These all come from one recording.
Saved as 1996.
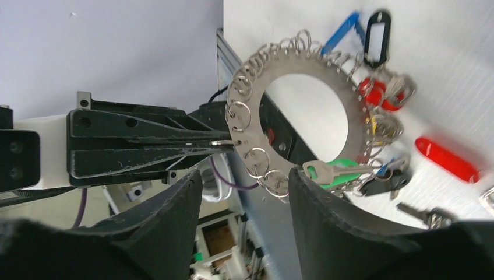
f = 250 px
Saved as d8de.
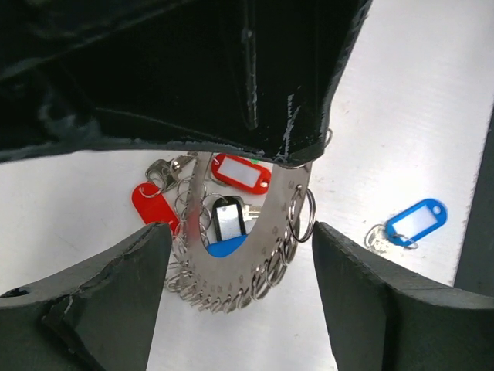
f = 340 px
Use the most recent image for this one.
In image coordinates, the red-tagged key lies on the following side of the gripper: left.
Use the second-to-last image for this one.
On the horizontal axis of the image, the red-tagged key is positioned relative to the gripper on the right.
